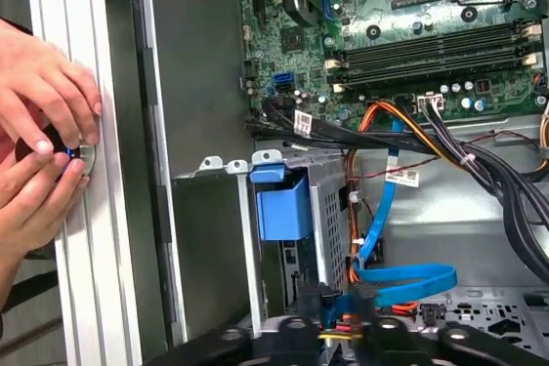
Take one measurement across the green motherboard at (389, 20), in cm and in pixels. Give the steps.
Actual size ~ 24.7 cm
Edge pixels: (243, 20), (540, 20)
Size in pixels = 540 - 243 = 297 px
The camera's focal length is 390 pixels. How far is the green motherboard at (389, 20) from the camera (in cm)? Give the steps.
Depth = focal length * actual size / size in pixels = 390 * 24.7 / 297 = 32.4 cm
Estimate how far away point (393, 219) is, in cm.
34.4
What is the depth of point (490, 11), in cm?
29.8
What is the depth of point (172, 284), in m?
0.21
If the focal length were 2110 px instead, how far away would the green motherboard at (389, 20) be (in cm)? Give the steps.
Depth = focal length * actual size / size in pixels = 2110 * 24.7 / 297 = 175.5 cm
